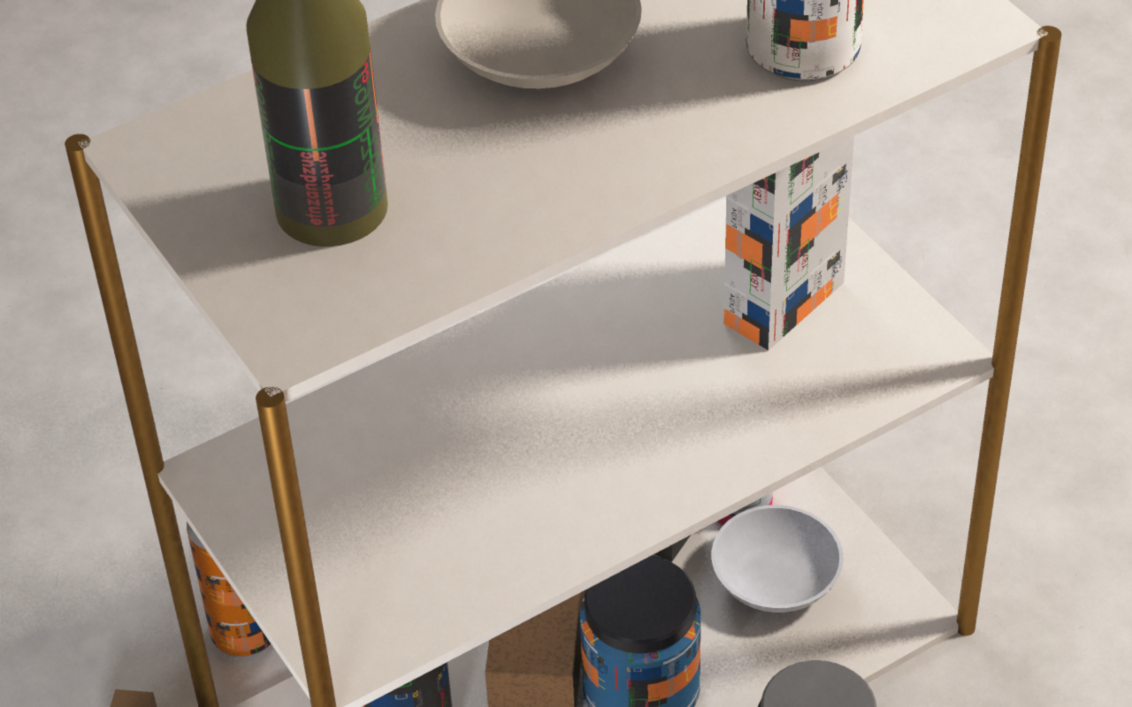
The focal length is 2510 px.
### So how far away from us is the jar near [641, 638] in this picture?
1.72 metres

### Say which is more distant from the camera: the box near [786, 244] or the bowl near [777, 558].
the bowl

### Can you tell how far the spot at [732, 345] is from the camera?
1.68 metres

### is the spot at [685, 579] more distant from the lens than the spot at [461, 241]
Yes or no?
yes

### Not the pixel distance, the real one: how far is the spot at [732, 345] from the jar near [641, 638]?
0.22 metres

